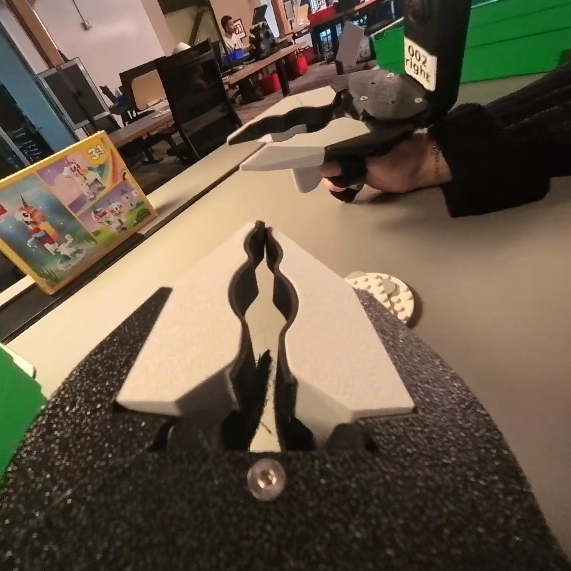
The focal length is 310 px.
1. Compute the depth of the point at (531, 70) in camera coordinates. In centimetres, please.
44.6 centimetres
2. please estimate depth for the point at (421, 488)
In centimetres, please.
5.3 centimetres
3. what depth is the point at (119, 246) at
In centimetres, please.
44.9 centimetres
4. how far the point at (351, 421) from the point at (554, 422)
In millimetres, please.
140 millimetres
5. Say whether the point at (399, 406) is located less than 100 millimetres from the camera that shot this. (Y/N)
Y
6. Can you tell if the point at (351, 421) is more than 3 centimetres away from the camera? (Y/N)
Y
